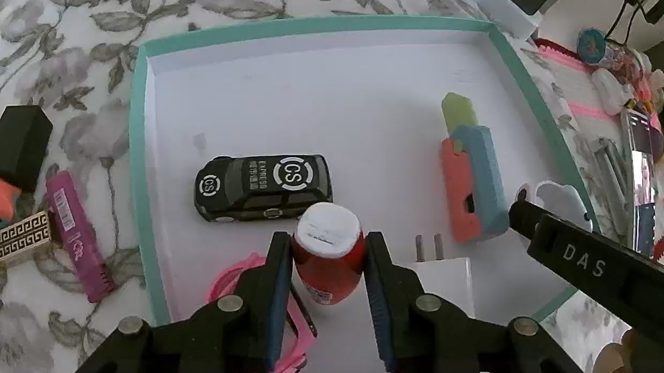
how far away is the black toy car at column 264, row 186 from the camera in this shot Answer: It's roughly 15 cm from the lens.
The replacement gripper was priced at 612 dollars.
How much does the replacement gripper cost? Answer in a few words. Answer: 612 dollars
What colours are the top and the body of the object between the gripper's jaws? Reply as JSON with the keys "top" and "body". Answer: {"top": "white", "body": "red"}
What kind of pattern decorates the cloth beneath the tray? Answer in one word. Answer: Floral
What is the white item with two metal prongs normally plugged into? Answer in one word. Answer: Socket
